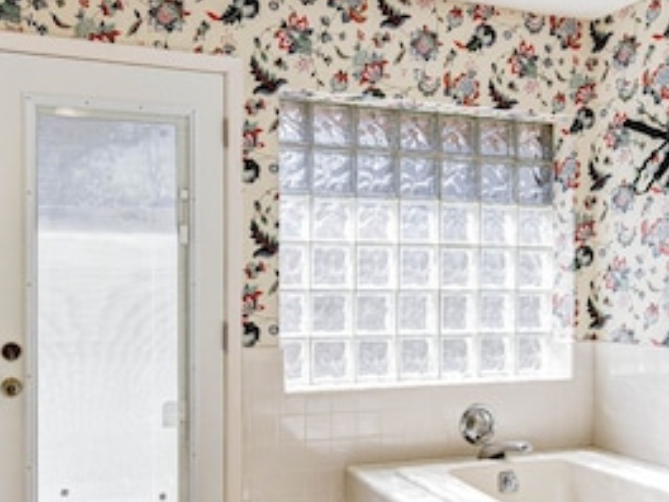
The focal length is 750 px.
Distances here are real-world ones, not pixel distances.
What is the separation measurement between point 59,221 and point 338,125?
116 cm

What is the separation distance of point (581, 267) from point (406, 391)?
3.32ft

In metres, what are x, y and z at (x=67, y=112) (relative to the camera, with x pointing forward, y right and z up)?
(2.55, -0.92, 0.46)

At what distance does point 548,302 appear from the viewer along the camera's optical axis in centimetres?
337

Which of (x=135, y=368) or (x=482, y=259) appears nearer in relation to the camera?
(x=135, y=368)

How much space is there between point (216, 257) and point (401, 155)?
92cm

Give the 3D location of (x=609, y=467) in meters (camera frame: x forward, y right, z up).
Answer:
(2.88, 1.05, -0.84)

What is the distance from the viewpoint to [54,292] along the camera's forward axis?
252cm

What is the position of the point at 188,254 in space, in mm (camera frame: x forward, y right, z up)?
(2676, -529, -20)

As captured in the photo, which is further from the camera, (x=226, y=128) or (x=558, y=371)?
(x=558, y=371)

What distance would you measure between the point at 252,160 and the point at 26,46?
85cm

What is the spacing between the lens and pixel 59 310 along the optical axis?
2.52 meters

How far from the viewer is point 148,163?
2.65m

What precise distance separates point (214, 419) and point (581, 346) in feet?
5.44

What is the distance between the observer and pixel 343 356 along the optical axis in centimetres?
303

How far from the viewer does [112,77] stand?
2607mm

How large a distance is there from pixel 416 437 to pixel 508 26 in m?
1.74

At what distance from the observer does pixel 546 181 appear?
3413 millimetres

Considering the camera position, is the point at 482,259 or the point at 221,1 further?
the point at 482,259

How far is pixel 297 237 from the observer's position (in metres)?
2.96

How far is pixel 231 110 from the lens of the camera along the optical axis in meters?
2.75
